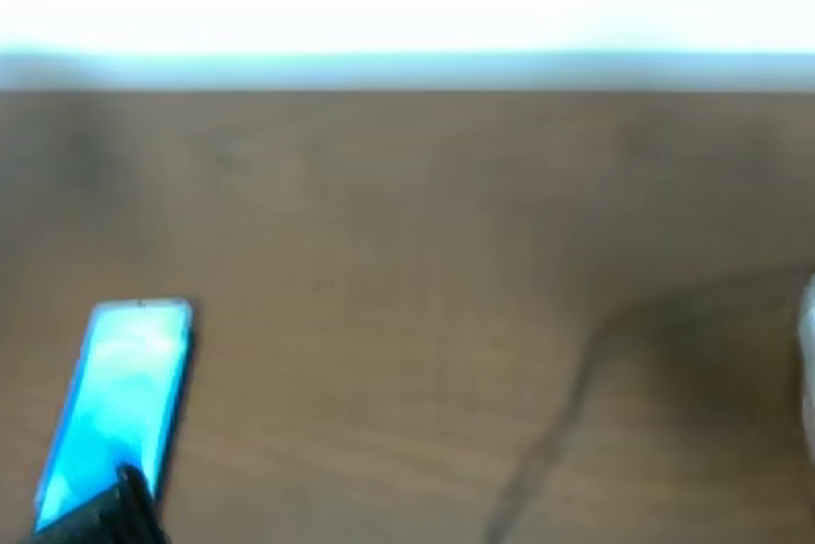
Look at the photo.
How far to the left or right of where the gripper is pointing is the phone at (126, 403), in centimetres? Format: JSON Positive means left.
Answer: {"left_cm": 21.9}
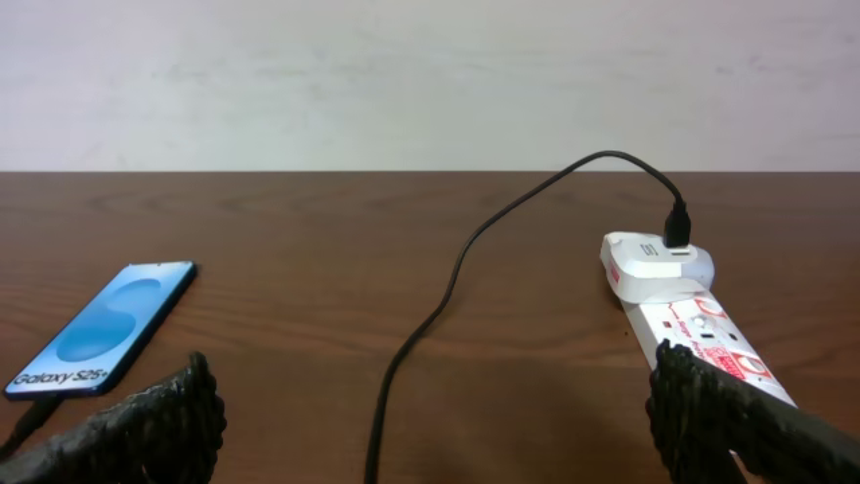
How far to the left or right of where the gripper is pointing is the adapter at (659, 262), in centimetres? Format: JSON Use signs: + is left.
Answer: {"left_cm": -16.6}
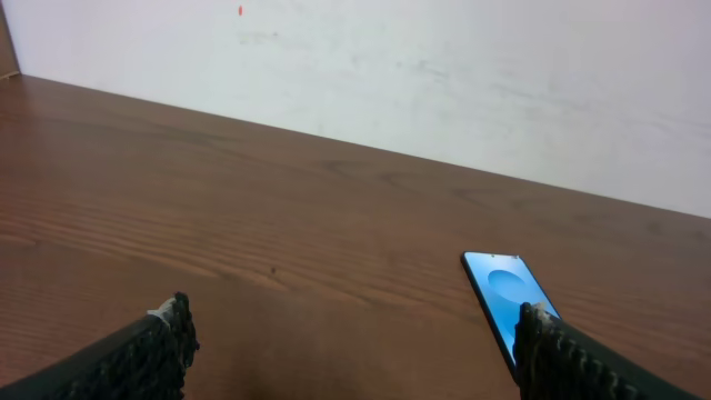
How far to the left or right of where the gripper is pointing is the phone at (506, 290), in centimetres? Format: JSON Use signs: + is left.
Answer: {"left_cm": -14.6}
